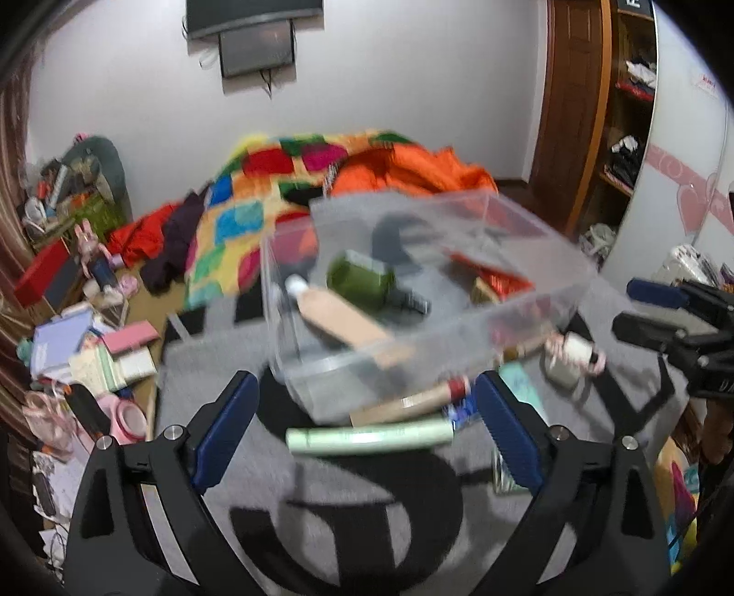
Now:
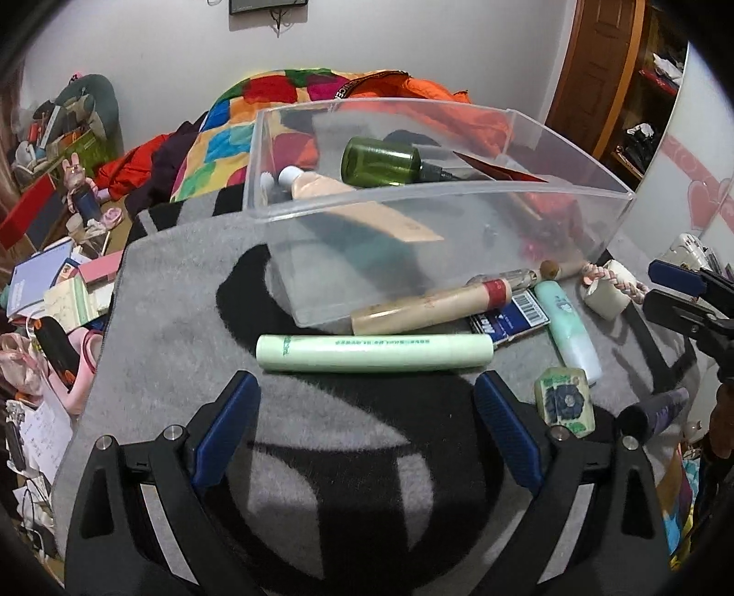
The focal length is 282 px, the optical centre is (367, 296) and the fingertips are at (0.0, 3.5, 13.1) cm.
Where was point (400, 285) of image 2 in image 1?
[385, 383]
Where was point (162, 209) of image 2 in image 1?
[190, 314]
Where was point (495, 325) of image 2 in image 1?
[458, 411]
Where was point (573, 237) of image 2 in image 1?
[541, 310]
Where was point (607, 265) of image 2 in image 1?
[565, 341]
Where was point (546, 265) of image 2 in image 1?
[506, 353]
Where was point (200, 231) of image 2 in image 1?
[227, 340]
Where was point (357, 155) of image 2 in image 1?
[348, 274]
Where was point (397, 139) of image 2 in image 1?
[386, 226]
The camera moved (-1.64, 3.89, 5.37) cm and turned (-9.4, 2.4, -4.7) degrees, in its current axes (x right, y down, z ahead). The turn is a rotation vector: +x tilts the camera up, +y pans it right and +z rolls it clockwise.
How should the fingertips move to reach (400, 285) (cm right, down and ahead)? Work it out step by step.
In image 1: (385, 383)
Lens distortion: too large to triangulate
Depth: about 13.6 cm
Right of the camera = (x - centre x) * depth / focal length = (400 - 367) * 13.6 / 282 = 1.6 cm
Down from the camera = (y - centre y) * depth / focal length = (285 - 296) * 13.6 / 282 = -0.5 cm
Offset = (right, down, depth) - fingertips = (1.6, -0.5, 13.6) - (0.0, 3.5, 13.1) = (1.6, -4.0, 0.5) cm
Between the fingers? no
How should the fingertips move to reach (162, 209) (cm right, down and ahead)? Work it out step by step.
In image 1: (190, 314)
Lens distortion: too large to triangulate
Depth: about 20.0 cm
Right of the camera: about -18.8 cm
Down from the camera: about -8.0 cm
Offset = (right, down, depth) - fingertips = (-18.8, -8.0, 20.0) - (0.0, 3.5, 13.1) = (-18.8, -11.5, 6.9) cm
Between the fingers? no
